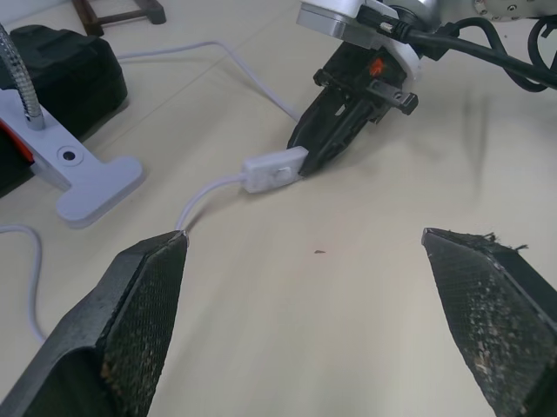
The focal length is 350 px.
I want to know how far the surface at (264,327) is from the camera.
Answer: 203 mm.
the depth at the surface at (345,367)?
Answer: 186 mm.
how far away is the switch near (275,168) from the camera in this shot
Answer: 258 mm.
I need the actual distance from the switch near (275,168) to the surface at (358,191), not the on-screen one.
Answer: 69 mm.
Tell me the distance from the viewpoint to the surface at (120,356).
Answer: 61 mm.
